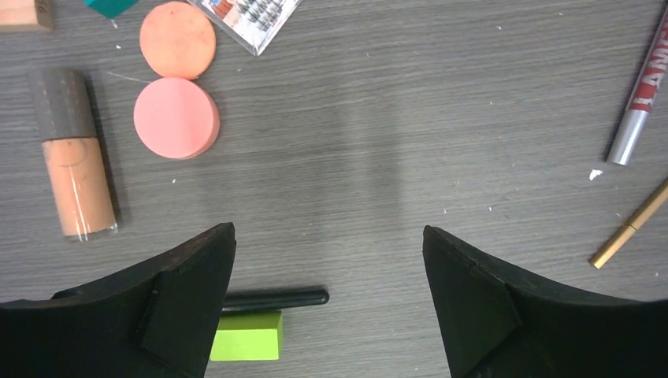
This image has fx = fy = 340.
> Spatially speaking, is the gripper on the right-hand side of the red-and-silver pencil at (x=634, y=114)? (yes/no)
no
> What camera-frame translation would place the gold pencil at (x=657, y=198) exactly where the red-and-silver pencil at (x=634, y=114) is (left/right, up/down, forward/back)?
0.029 m left / 0.060 m up / 0.014 m back
